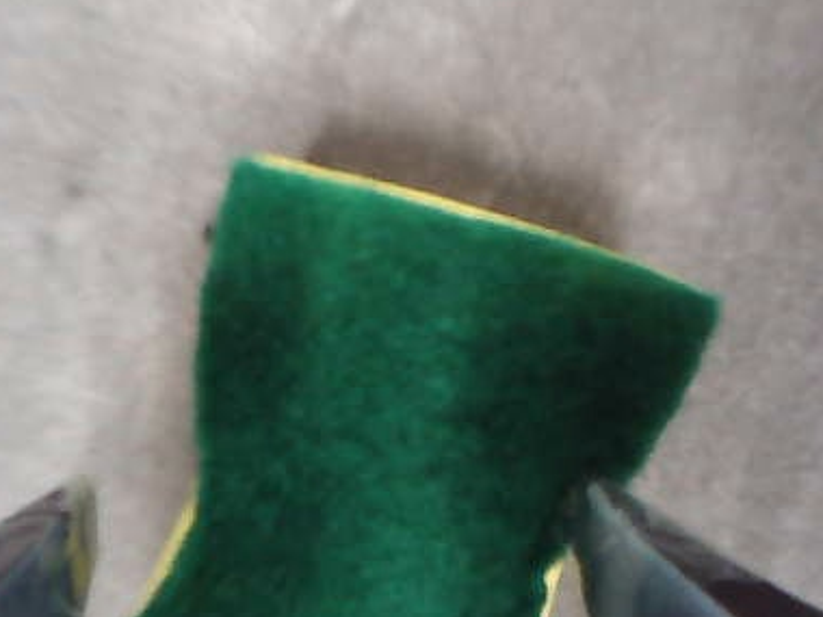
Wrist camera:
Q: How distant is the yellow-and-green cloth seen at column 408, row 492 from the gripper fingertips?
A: Estimated at 0.7 in.
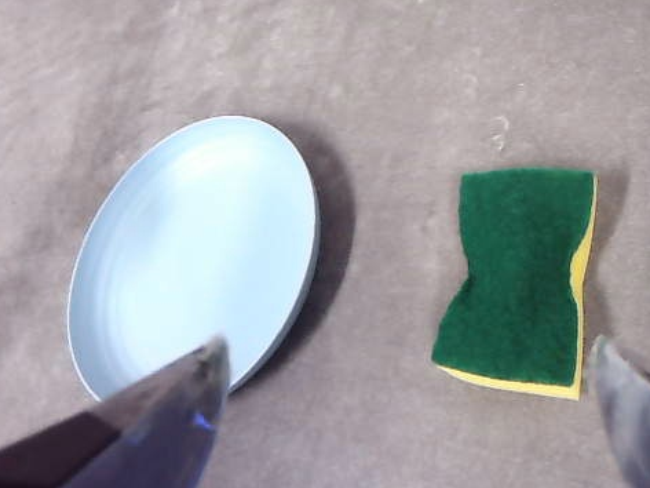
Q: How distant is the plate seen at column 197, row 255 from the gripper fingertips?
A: Estimated at 12.5 in.
